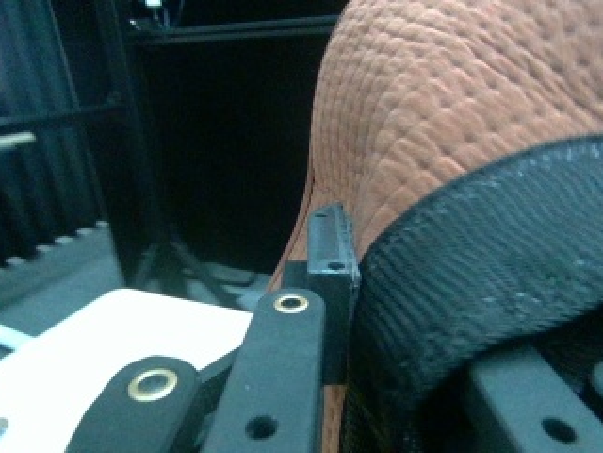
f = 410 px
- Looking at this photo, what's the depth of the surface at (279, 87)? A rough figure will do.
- 109 cm
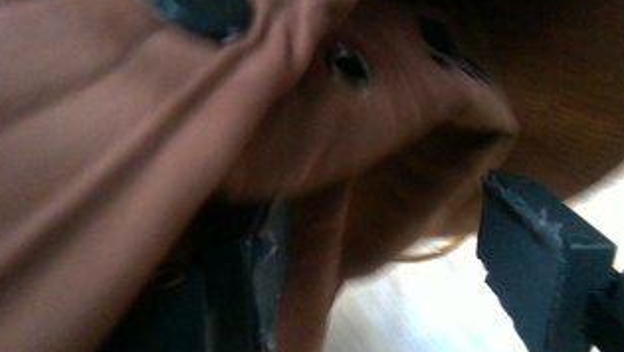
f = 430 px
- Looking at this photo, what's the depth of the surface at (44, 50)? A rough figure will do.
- 7 cm
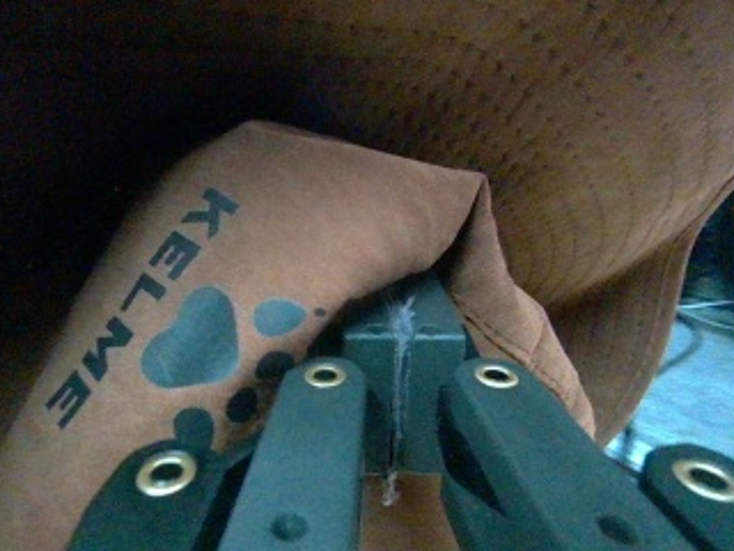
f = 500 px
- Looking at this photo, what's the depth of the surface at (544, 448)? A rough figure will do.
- 6 cm
